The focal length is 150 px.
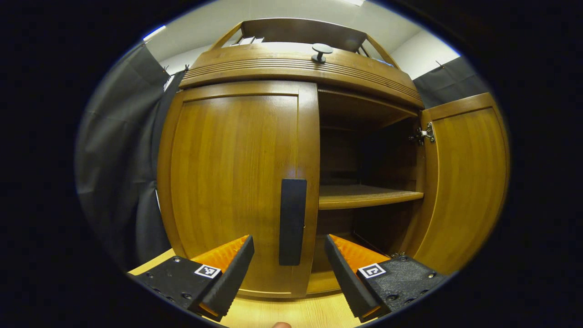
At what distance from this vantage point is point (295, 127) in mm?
205

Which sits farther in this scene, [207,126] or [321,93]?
[321,93]

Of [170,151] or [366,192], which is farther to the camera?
[366,192]

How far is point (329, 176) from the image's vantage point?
0.540 metres

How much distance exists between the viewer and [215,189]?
0.191 m

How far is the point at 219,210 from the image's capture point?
190mm

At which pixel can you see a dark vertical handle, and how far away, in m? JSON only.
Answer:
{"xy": [292, 221], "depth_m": 0.171}

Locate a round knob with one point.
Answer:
[321,48]

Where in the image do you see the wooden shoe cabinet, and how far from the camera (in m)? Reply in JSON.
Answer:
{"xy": [300, 69], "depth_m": 0.201}

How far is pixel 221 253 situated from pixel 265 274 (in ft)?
0.535

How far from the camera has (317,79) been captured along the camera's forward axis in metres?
0.204

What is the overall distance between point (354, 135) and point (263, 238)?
1.723 ft

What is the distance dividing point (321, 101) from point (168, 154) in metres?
0.309

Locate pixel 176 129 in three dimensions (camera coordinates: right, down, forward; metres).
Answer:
(-0.195, -0.071, 0.186)

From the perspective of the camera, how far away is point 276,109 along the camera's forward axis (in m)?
0.202

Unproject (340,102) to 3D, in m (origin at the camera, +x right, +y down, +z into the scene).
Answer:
(0.103, -0.147, 0.261)

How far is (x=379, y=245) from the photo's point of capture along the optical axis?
14.12 inches

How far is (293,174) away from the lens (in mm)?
202

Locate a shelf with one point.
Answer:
[364,195]

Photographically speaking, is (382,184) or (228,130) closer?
(228,130)

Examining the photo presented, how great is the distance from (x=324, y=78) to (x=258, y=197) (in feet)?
0.797
